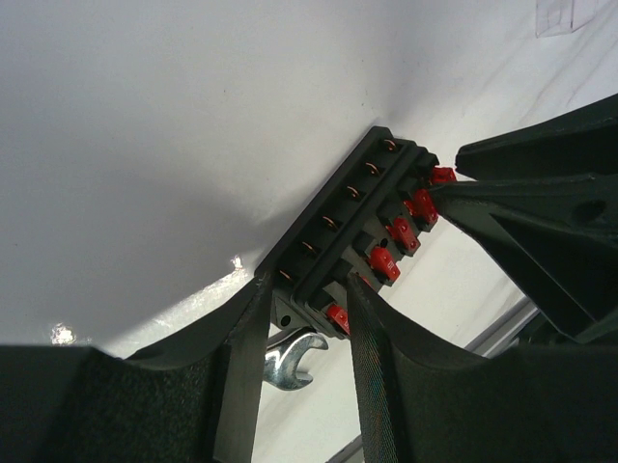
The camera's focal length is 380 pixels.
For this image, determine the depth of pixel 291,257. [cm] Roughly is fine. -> approx. 16 cm
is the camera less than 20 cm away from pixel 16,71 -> yes
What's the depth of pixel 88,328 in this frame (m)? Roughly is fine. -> approx. 0.13 m
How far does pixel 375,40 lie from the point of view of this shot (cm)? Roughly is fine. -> approx. 17 cm
